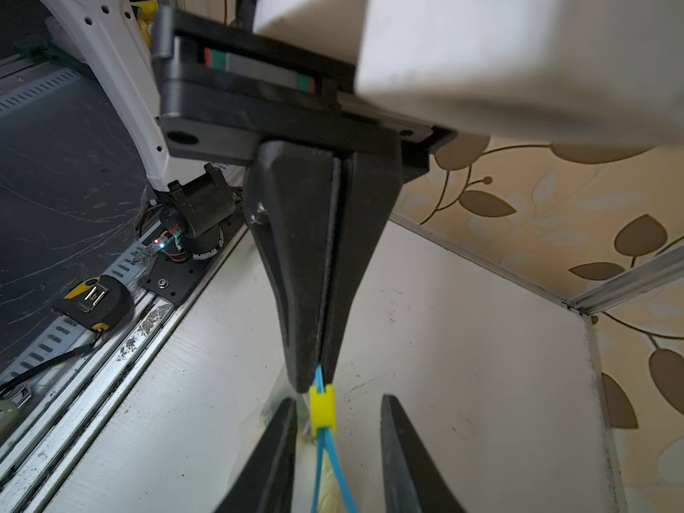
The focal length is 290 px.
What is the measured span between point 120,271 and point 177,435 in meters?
0.234

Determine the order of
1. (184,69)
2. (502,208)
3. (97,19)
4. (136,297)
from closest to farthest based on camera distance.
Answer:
1. (184,69)
2. (97,19)
3. (136,297)
4. (502,208)

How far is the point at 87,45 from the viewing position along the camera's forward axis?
0.821ft

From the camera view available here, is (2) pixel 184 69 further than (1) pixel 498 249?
No

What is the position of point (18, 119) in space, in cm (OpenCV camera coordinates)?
(-57.5, -22.7, 49.8)

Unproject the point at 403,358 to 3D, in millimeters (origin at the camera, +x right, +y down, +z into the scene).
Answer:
(101, 156, 476)

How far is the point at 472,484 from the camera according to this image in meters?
0.410

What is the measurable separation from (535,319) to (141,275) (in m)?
0.715

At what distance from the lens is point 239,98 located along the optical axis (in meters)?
0.074

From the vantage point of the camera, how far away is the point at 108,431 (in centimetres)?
33.6

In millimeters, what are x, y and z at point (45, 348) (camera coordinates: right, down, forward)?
(-368, 106, 356)

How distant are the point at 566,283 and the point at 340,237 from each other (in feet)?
2.557

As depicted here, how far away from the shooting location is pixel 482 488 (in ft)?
1.346

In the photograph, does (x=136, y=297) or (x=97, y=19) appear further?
(x=136, y=297)

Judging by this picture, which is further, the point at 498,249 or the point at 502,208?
the point at 498,249

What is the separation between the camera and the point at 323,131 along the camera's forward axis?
8.3cm

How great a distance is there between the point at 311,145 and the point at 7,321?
1.654 ft

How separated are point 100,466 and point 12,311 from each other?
0.220 m

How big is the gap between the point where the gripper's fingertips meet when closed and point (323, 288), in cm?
3.8

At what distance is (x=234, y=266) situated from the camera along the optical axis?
47.6 cm

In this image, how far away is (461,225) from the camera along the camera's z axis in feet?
2.163

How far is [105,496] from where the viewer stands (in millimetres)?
311

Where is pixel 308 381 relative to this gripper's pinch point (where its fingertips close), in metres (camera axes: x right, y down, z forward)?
(-0.010, -0.006, 0.008)

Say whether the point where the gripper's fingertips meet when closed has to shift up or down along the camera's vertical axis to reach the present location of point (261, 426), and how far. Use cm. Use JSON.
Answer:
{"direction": "down", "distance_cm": 15.9}

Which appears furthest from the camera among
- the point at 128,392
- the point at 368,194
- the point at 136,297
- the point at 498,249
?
the point at 498,249

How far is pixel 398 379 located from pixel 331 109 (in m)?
0.441

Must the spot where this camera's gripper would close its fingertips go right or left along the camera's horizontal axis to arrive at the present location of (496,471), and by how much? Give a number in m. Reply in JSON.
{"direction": "right", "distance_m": 0.225}
